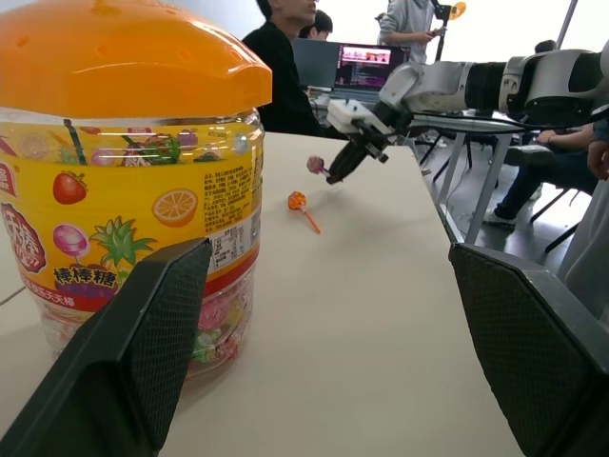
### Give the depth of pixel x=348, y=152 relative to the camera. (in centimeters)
Its depth is about 49.7 centimeters.

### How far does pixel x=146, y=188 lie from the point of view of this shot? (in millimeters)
The depth is 144 millimeters.

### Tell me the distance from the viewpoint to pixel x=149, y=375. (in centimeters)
That's 6.4 centimeters.

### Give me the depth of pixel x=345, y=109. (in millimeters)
About 469 millimeters from the camera.

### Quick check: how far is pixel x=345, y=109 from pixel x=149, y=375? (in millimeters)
449 millimeters

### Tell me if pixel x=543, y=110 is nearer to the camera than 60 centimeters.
Yes

